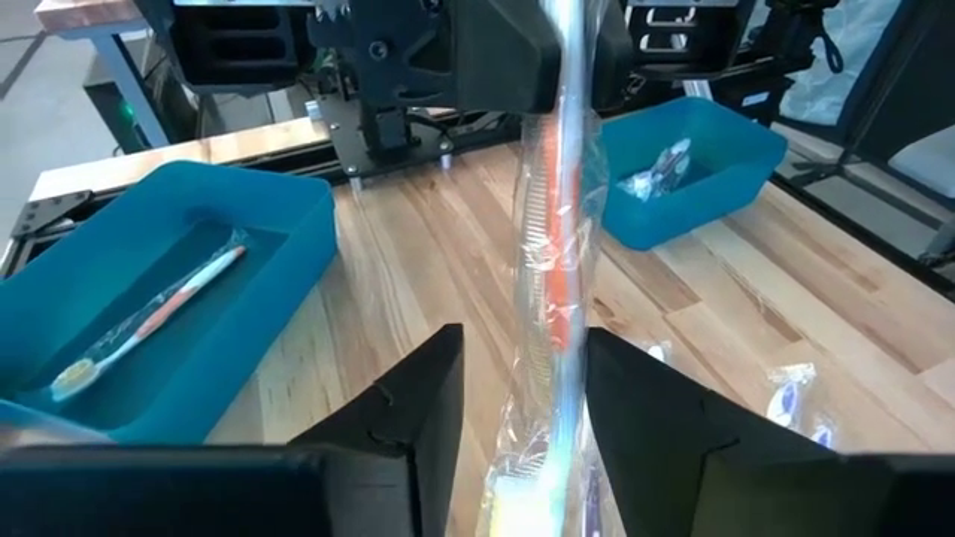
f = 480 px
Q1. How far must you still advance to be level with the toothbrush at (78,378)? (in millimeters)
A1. 199 mm

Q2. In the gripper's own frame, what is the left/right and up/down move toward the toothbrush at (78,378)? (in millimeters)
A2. left 300 mm and down 133 mm

